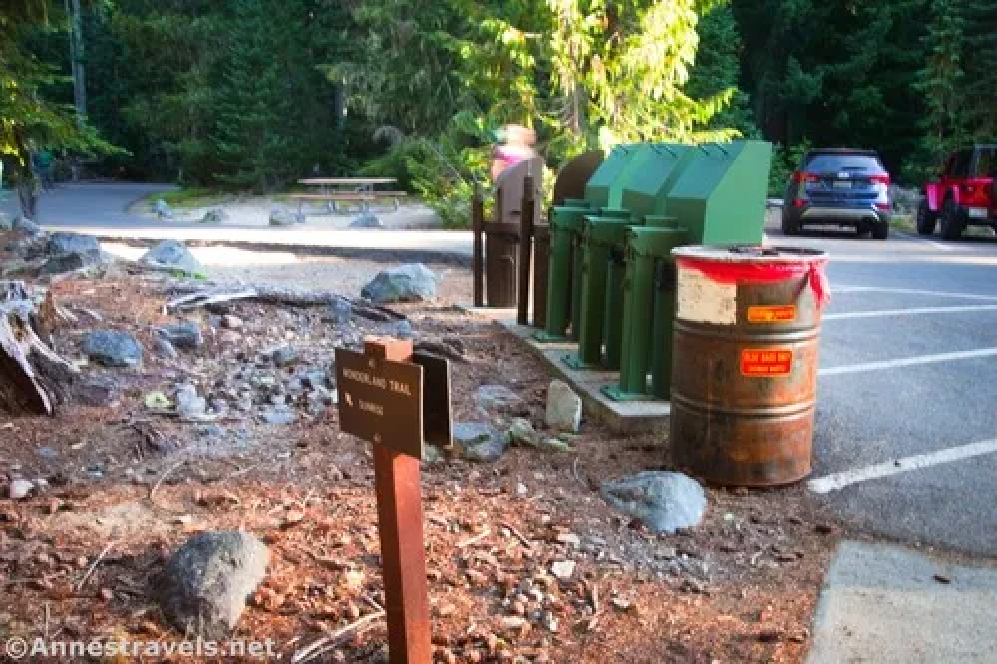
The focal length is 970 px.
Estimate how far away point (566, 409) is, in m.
5.81
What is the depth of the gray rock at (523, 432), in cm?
540.2
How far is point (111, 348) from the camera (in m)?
6.42
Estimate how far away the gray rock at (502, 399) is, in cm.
634.0
